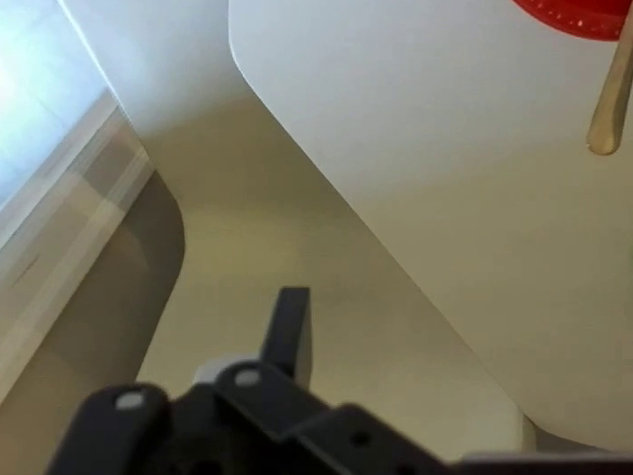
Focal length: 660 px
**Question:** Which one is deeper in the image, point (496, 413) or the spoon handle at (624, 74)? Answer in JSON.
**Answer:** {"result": "point (496, 413)"}

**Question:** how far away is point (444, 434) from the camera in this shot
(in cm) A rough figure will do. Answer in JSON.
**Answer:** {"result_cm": 64}

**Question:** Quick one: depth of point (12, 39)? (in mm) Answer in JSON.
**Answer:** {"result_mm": 1376}

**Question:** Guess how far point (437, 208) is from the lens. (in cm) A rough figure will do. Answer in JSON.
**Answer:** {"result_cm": 45}

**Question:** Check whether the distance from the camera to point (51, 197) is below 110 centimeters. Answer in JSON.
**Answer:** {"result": true}

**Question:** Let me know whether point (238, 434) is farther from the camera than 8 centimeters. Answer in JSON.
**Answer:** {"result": true}

